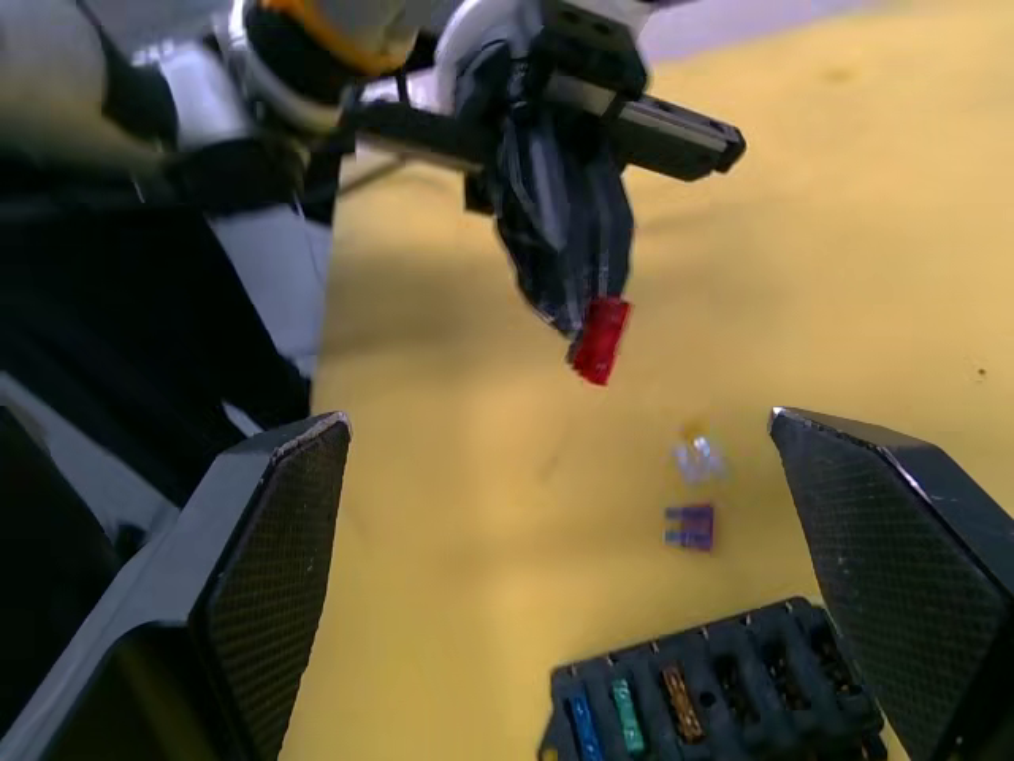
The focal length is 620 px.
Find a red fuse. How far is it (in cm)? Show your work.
Location: (596, 347)
Edge pixels: (586, 379), (613, 298)
Apparent size = √((613 - 586)² + (379 - 298)²) = 85 px
Actual size ≈ 1.9 cm
Distance = focal length · actual size / apparent size = 620 · 1.9 / 85 = 13.9 cm
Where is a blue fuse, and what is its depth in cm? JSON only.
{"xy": [587, 722], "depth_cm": 18.6}
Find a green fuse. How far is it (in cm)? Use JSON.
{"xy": [621, 690], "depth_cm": 18.8}
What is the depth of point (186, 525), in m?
0.065
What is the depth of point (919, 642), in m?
0.068
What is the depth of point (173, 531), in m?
0.065
